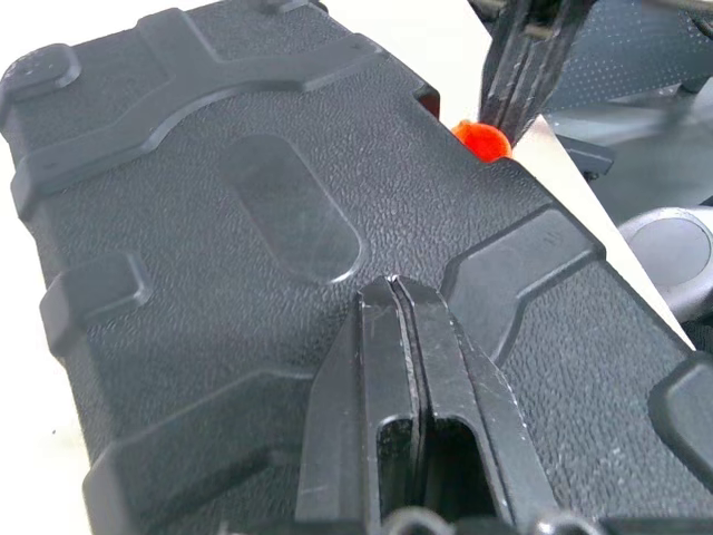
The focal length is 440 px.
Q1. Please give distance of the black tool case at column 279, row 223 from the surface at column 431, row 251.
(a) 18.7 cm (b) 4.3 cm (c) 9.0 cm
A1. b

Q2. Please give distance of the surface at column 144, row 365 from the surface at column 497, row 200.
(a) 22.4 cm (b) 10.5 cm (c) 4.9 cm
A2. b

Q3. Please give distance of the surface at column 292, row 385 from the surface at column 283, row 247.
(a) 2.0 cm (b) 3.9 cm
A3. b

